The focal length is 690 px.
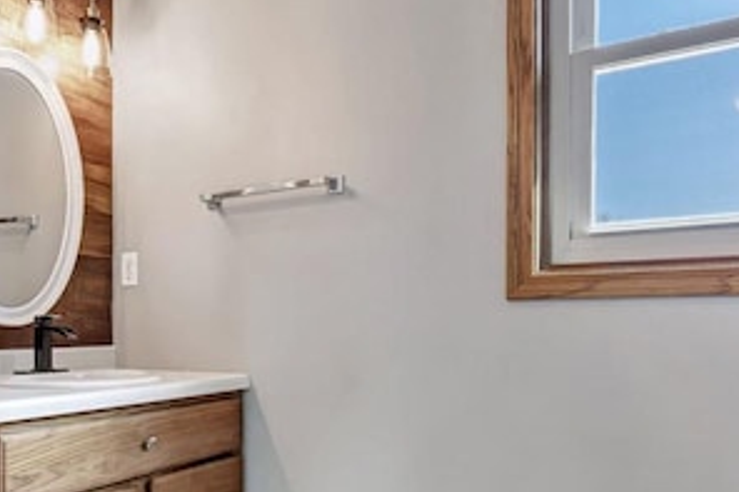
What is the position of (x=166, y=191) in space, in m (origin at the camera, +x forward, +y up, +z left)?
(2.10, 0.17, 0.64)

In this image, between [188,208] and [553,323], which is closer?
[553,323]

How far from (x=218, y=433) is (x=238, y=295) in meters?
0.40

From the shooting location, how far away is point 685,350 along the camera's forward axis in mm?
1529

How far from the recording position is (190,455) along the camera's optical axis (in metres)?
1.67

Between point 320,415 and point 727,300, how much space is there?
3.00 ft

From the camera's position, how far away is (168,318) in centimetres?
206

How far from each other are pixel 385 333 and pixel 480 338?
9.0 inches

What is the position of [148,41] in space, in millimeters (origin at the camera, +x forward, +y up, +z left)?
(2191, 655, 715)

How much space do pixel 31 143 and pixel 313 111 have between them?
2.71ft

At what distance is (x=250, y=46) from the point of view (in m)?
2.01

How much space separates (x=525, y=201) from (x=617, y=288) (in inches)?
10.5

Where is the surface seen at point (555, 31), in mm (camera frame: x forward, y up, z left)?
(1744, 466, -387)

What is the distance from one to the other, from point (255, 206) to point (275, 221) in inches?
3.1

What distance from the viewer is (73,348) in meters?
1.98

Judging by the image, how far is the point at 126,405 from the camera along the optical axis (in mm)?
1436

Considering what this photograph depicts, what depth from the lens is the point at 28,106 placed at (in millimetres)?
1908

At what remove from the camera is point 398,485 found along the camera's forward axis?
1.71m

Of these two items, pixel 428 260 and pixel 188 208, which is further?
pixel 188 208

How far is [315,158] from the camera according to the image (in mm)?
1896
